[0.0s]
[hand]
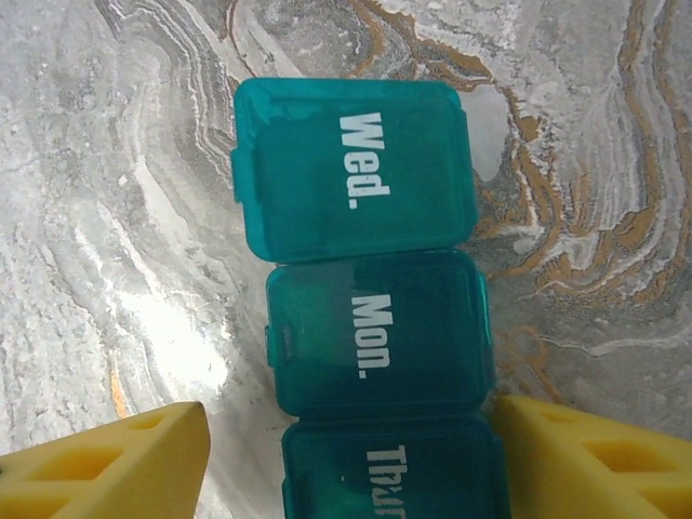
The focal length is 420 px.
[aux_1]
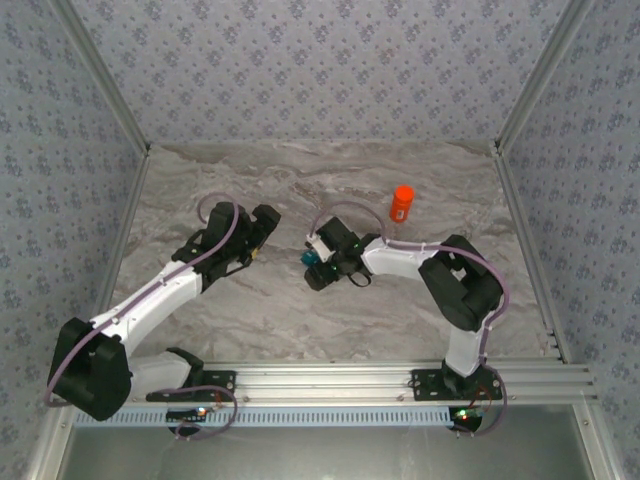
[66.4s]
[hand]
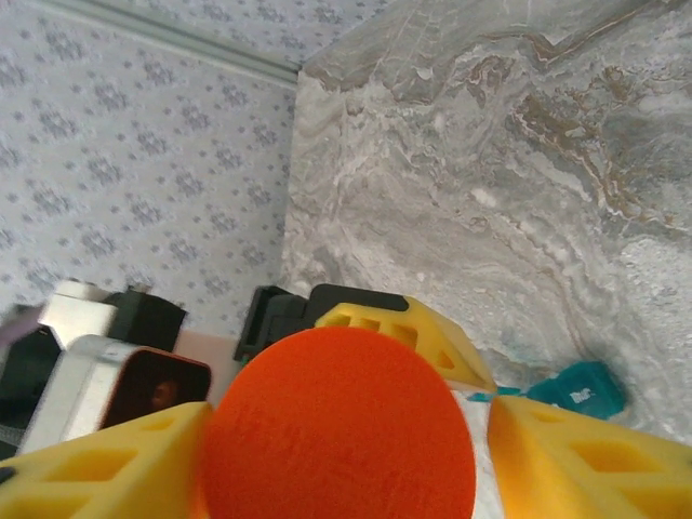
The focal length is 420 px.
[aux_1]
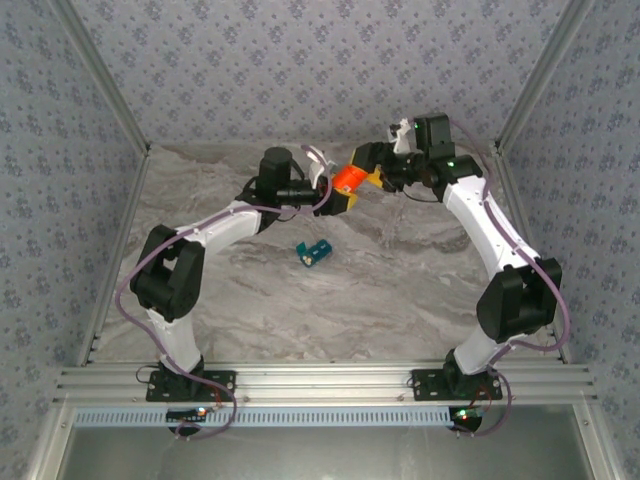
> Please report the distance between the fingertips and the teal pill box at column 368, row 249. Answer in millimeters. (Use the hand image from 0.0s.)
42
